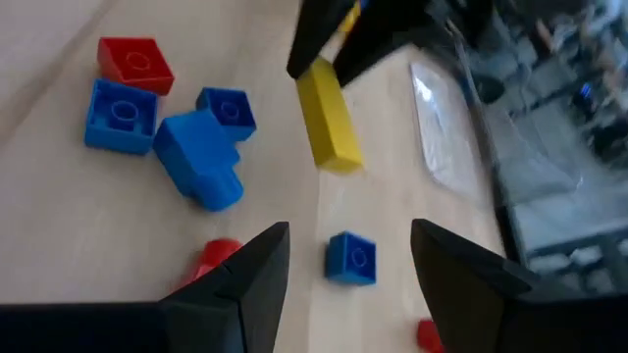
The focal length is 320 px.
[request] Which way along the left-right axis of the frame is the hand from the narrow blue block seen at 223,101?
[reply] Right
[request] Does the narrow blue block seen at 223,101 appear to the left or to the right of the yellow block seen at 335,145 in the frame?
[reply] Left
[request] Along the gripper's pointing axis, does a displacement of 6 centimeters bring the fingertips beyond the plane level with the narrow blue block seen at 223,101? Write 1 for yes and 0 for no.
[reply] 0
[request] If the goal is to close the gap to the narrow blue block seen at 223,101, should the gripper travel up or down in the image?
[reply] Up
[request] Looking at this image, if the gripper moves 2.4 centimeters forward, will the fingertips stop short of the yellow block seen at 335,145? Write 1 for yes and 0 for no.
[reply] 1
